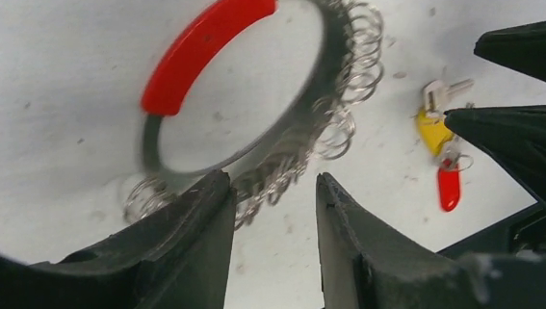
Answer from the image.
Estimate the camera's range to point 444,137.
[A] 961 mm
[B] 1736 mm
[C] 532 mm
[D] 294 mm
D
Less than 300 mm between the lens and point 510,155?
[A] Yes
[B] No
A
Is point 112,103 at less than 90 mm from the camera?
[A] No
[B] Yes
A
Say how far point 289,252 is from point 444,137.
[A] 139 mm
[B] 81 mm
A
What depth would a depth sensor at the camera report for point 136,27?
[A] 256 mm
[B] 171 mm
B
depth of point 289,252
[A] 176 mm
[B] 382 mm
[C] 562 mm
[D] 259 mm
D
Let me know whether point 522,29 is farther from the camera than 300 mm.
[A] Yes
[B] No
B
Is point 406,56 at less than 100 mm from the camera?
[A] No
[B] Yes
A
